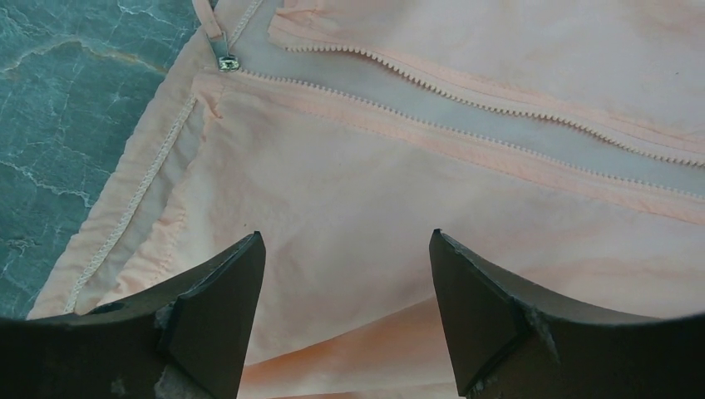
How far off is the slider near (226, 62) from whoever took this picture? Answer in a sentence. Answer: From the lens, the slider near (226, 62) is about 20.8 cm away.
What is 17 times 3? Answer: It's 51
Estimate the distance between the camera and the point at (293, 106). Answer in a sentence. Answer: The distance between the camera and the point at (293, 106) comes out to 20.4 cm.
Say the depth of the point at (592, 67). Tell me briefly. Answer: The point at (592, 67) sits 21.5 cm from the camera.
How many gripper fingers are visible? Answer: There are two gripper fingers visible.
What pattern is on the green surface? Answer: Marble-like pale veins
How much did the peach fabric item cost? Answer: I can't tell its price from the photo.
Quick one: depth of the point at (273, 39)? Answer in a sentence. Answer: Judging by eye, the point at (273, 39) is 21.2 cm from the camera.
